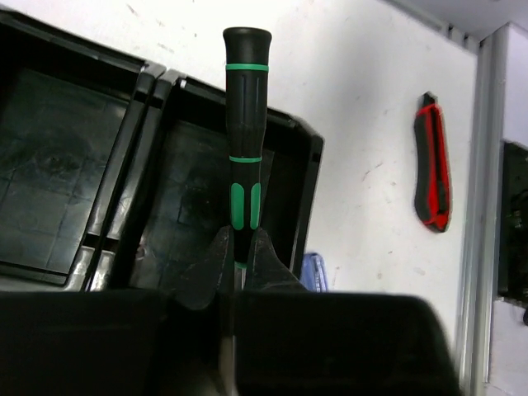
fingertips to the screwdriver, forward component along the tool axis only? 3.4 cm
